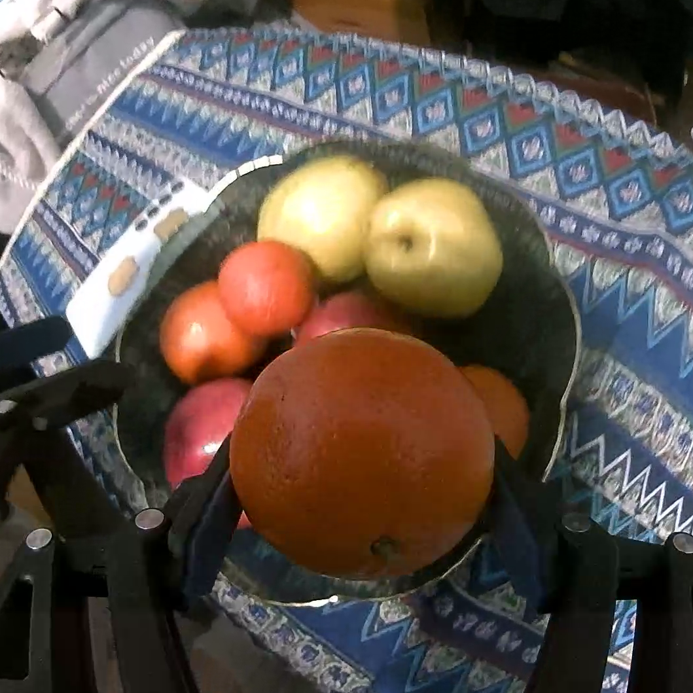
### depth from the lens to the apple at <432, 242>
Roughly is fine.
Roughly 15 centimetres.

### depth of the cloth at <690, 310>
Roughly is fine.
Roughly 16 centimetres.

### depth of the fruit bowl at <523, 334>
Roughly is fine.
Roughly 17 centimetres.

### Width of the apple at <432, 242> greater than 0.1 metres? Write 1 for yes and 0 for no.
0

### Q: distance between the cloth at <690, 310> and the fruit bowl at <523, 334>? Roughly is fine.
approx 11 centimetres

